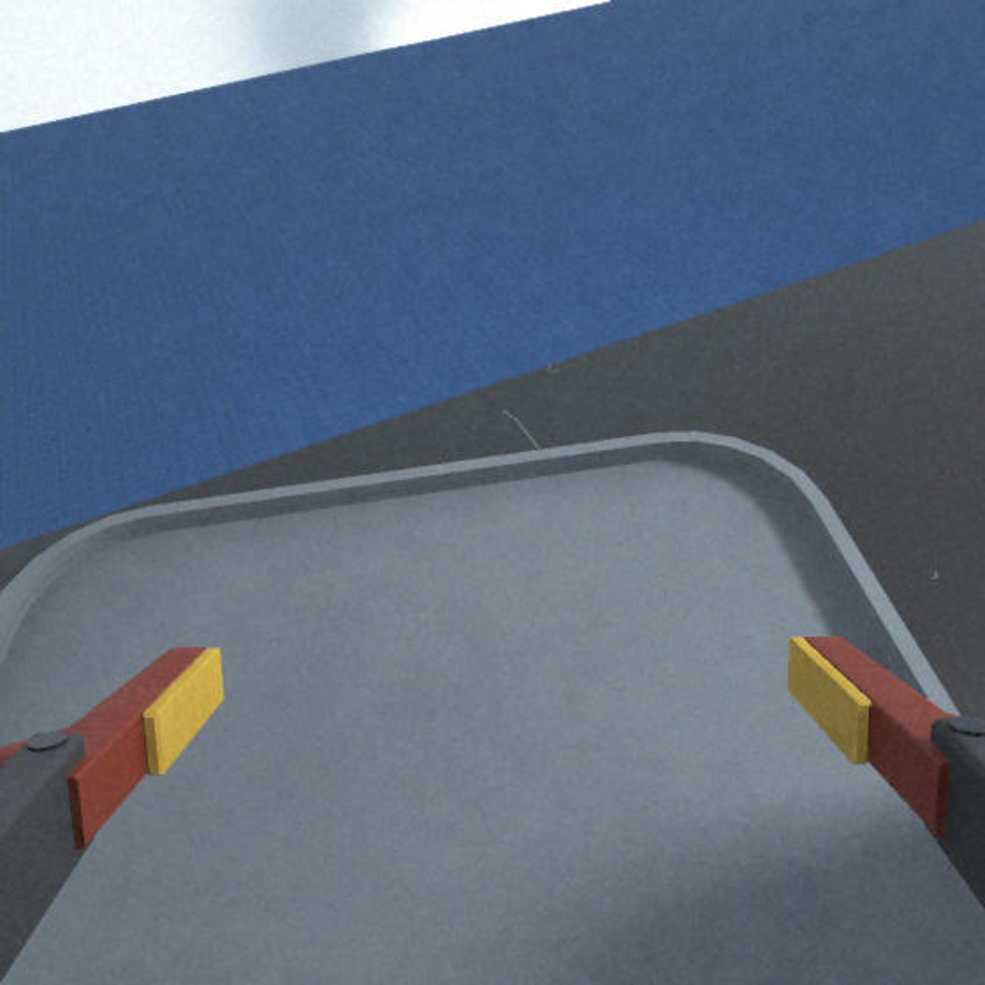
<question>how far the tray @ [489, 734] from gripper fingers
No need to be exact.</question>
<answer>97 mm</answer>
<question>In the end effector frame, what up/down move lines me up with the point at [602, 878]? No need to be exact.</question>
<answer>Down 74 mm</answer>
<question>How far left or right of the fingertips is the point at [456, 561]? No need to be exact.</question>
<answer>Left 16 mm</answer>
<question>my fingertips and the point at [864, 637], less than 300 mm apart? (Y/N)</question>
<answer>Y</answer>
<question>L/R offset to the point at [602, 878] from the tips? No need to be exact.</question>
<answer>Right 25 mm</answer>
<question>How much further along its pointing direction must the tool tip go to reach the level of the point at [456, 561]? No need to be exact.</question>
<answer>137 mm</answer>
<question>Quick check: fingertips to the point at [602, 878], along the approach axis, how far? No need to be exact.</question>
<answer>47 mm</answer>
